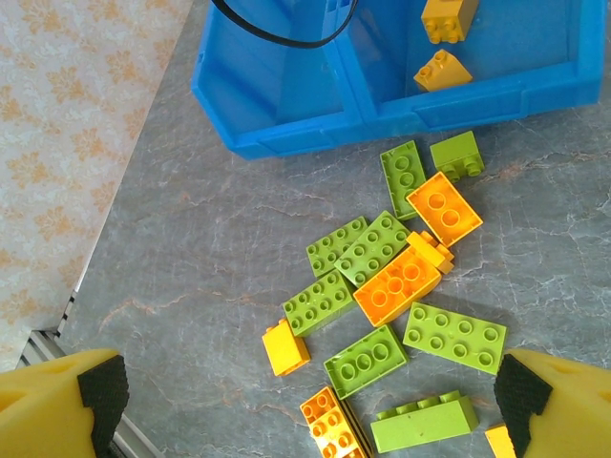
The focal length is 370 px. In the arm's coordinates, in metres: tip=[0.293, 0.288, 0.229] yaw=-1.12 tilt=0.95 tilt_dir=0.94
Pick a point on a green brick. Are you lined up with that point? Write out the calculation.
Green brick: pixel (463, 339)
Where the gripper would land, going straight down: (471, 362)
Gap right in the picture ≈ -0.004 m
Gap up in the picture ≈ 0.015 m
Picture right, in the arm's axes = (cos(yaw), sin(yaw)) = (cos(-1.12), sin(-1.12)) = (0.436, -0.900)
Picture up, in the arm's axes = (-sin(yaw), cos(yaw)) = (0.900, 0.436)
Move = gap right × picture right + gap up × picture up = -0.004 × (0.436, -0.900) + 0.015 × (0.900, 0.436) = (0.012, 0.010) m
Goal = tip + move = (0.293, 0.288) + (0.012, 0.010) = (0.305, 0.298) m
Distance to move = √(0.012² + 0.010²) = 0.016 m
Lined up (within 0.02 m)? 0.016 < 0.02, so yes
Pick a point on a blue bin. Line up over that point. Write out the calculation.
Blue bin: pixel (274, 100)
Where the gripper would land, going straight down: (471, 362)
Gap right in the picture ≈ -0.174 m
Gap up in the picture ≈ 0.284 m
Picture right, in the arm's axes = (cos(yaw), sin(yaw)) = (cos(-1.12), sin(-1.12)) = (0.436, -0.900)
Picture up, in the arm's axes = (-sin(yaw), cos(yaw)) = (0.900, 0.436)
Move = gap right × picture right + gap up × picture up = -0.174 × (0.436, -0.900) + 0.284 × (0.900, 0.436) = (0.180, 0.280) m
Goal = tip + move = (0.293, 0.288) + (0.180, 0.280) = (0.473, 0.568) m
Distance to move = √(0.180² + 0.280²) = 0.333 m
Already lined up (within 0.02 m)? 0.333 ≥ 0.02, so no
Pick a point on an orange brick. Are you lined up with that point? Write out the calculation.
Orange brick: pixel (410, 277)
Where the gripper would land, going straight down: (471, 362)
Gap right in the picture ≈ -0.034 m
Gap up in the picture ≈ 0.061 m
Picture right, in the arm's axes = (cos(yaw), sin(yaw)) = (cos(-1.12), sin(-1.12)) = (0.436, -0.900)
Picture up, in the arm's axes = (-sin(yaw), cos(yaw)) = (0.900, 0.436)
Move = gap right × picture right + gap up × picture up = -0.034 × (0.436, -0.900) + 0.061 × (0.900, 0.436) = (0.040, 0.057) m
Goal = tip + move = (0.293, 0.288) + (0.040, 0.057) = (0.333, 0.345) m
Distance to move = √(0.040² + 0.057²) = 0.070 m
Lined up (within 0.02 m)? 0.070 ≥ 0.02, so no
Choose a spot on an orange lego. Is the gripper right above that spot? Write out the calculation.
Orange lego: pixel (437, 202)
Where the gripper would land, going straight down: (471, 362)
Gap right in the picture ≈ -0.006 m
Gap up in the picture ≈ 0.112 m
Picture right, in the arm's axes = (cos(yaw), sin(yaw)) = (cos(-1.12), sin(-1.12)) = (0.436, -0.900)
Picture up, in the arm's axes = (-sin(yaw), cos(yaw)) = (0.900, 0.436)
Move = gap right × picture right + gap up × picture up = -0.006 × (0.436, -0.900) + 0.112 × (0.900, 0.436) = (0.098, 0.054) m
Goal = tip + move = (0.293, 0.288) + (0.098, 0.054) = (0.391, 0.342) m
Distance to move = √(0.098² + 0.054²) = 0.112 m
Lined up (within 0.02 m)? 0.112 ≥ 0.02, so no
